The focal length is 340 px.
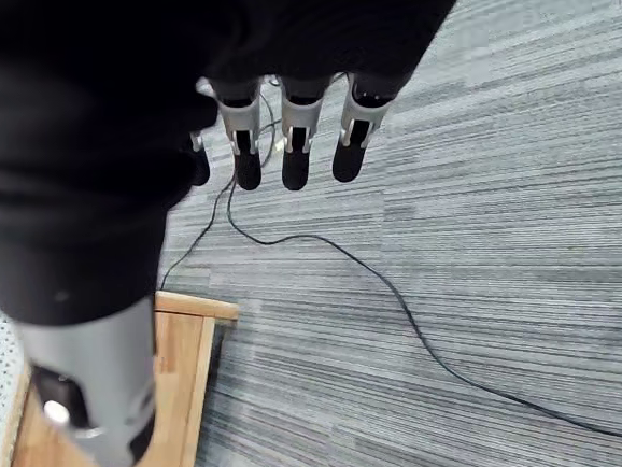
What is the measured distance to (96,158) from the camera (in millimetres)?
47

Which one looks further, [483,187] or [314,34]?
[483,187]

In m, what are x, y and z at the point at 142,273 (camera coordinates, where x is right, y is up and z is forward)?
(-0.031, -0.007, 0.060)

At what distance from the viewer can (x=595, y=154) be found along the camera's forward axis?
0.509 m

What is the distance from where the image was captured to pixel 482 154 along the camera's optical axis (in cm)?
58.2

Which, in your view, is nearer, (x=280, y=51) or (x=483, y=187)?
(x=280, y=51)

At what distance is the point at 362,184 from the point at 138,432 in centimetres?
64.6

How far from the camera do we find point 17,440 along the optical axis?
1.242 feet

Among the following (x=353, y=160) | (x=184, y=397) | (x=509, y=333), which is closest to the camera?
(x=353, y=160)

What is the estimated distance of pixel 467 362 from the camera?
1.649 ft

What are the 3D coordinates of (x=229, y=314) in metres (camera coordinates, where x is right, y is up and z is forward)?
(-0.175, -0.175, 0.704)

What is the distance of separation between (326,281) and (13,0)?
0.637 metres

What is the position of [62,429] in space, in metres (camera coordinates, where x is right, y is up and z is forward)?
(-0.050, -0.039, 0.063)

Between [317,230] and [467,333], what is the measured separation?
1.091ft

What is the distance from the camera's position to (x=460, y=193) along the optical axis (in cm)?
58.0

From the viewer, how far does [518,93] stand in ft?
1.922

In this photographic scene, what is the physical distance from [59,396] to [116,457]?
0.077 ft

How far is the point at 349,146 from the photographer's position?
6.38 inches

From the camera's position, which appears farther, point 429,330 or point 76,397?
point 429,330

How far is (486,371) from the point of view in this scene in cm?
48.8

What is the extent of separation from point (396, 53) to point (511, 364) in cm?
52.1

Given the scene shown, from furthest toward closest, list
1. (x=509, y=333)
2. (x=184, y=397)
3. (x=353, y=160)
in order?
(x=184, y=397)
(x=509, y=333)
(x=353, y=160)
